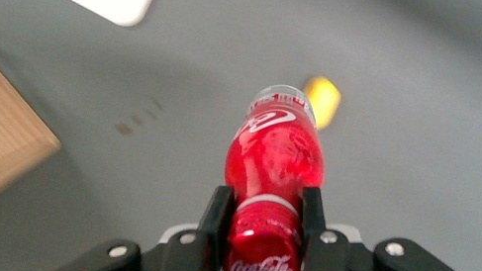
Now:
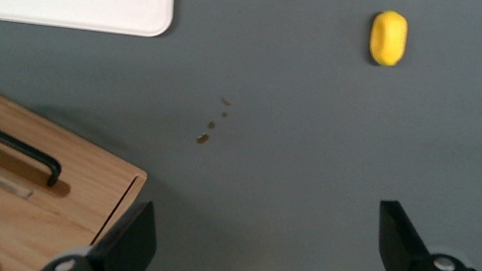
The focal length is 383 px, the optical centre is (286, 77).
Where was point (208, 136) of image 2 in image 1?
[130, 129]
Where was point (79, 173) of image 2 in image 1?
out of view
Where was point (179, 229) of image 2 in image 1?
[68, 206]
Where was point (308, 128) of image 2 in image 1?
[222, 154]
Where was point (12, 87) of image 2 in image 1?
out of view
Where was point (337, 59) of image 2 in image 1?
hidden
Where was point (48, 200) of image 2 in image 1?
out of view
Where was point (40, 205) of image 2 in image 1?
out of view
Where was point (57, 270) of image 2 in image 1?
on the gripper
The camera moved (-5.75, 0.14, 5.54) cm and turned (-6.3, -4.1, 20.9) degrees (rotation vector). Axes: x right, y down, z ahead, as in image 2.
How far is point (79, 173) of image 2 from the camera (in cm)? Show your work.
Match in image 1: out of view, so can't triangulate
Depth ≈ 52.7 cm
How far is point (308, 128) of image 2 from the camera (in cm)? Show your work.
Match in image 1: (222, 154)
Lens distortion: small
With the camera's turn undone = (222, 154) rotated by (6.3, 4.1, -20.9) degrees = (274, 124)
Disparity in x = 274 − 308 = -34 px
Pixels from centre = 274 − 286 = -12 px
Depth = (focal length × move right − pixels from centre × move ahead) ÷ disparity = (383 × (-5.75) − (-12) × 5.54) ÷ (-34) = (-2202.25 − (-66.48)) ÷ (-34) = -2135.77 ÷ (-34) = 62.8 cm
